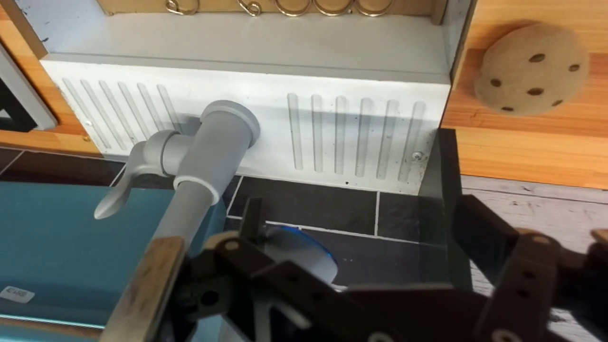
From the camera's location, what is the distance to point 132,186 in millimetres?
264

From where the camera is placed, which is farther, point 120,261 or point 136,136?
point 136,136

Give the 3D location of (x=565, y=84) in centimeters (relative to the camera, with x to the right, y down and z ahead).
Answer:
(13.7, -4.6, 18.3)

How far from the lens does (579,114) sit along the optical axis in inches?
8.85

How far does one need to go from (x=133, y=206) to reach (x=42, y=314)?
3.53 inches

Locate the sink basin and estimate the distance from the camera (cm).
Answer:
(266, 38), 29.8 cm

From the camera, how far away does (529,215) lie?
261mm

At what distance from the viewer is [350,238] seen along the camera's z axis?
29.0 cm

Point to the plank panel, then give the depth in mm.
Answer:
(551, 195), 270 mm

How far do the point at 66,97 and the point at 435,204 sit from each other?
33.6cm

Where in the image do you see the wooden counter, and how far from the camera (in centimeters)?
[518,147], 25.5 centimeters

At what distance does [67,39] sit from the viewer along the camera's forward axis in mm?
321

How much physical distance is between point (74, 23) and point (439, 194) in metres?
0.36

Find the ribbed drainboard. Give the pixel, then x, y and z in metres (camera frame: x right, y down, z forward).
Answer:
(327, 138), at (0.020, -0.028, 0.292)

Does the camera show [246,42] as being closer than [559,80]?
No

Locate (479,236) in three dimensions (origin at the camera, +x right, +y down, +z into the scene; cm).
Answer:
(7.0, 2.6, 13.9)

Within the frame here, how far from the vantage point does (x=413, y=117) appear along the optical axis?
0.26m

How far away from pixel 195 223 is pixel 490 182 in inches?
9.08

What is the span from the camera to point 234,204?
0.32m

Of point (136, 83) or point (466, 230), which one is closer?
point (466, 230)

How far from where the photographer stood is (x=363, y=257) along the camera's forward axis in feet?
0.91
